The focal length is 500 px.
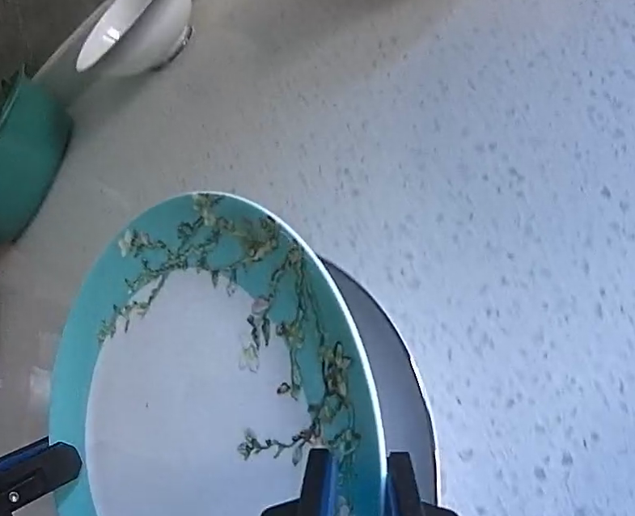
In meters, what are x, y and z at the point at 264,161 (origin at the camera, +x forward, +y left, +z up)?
(0.245, 0.027, 0.049)

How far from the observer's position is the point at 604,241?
0.454 feet

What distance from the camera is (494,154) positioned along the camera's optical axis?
0.565 feet

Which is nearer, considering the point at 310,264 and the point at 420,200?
the point at 310,264

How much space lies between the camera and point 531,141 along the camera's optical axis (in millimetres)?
166

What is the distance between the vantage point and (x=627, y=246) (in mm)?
133

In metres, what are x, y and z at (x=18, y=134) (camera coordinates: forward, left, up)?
(0.380, 0.269, 0.121)

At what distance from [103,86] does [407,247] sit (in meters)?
0.406

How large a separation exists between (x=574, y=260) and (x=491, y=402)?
5.3cm

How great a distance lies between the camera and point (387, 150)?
20.2 cm

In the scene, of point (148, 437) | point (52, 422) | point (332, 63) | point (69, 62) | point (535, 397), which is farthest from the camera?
point (69, 62)

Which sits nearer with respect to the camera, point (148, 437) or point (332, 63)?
point (148, 437)

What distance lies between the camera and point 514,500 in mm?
128

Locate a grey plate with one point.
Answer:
(400,394)

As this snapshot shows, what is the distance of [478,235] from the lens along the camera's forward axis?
16.5cm

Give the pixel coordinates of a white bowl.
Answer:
(133, 22)

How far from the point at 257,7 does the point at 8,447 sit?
0.394m

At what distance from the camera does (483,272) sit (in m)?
0.160

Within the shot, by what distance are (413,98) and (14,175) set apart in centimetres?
36.7
